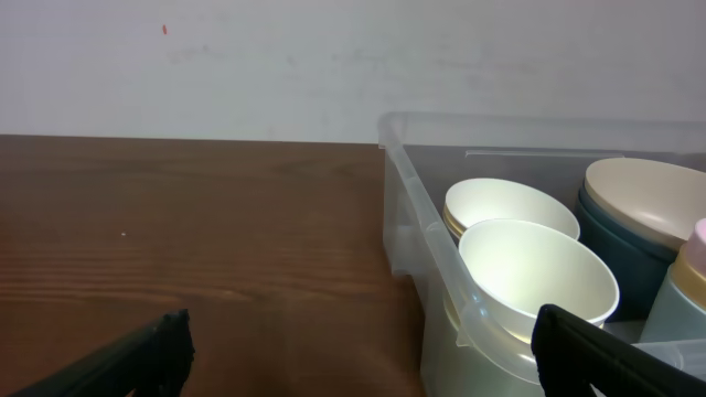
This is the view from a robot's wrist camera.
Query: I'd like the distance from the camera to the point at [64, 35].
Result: About 50.2 centimeters.
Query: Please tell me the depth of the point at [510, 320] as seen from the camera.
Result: Depth: 15.4 centimeters.
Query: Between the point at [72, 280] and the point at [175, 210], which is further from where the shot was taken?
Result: The point at [175, 210] lies farther out.
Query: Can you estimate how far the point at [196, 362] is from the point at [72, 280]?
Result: Best guess: 15.6 centimeters.
